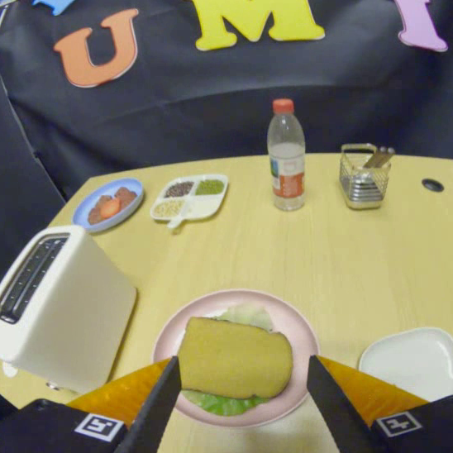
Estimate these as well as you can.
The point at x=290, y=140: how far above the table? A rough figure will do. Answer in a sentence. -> Its height is 6 in.
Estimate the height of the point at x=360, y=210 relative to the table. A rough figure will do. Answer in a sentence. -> It's 0 in up.
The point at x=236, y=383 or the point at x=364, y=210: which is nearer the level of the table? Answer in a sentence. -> The point at x=364, y=210 is lower.
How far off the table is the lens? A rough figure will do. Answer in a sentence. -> It's 13 in up.
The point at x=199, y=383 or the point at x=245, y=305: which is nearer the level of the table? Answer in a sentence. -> The point at x=245, y=305 is lower.
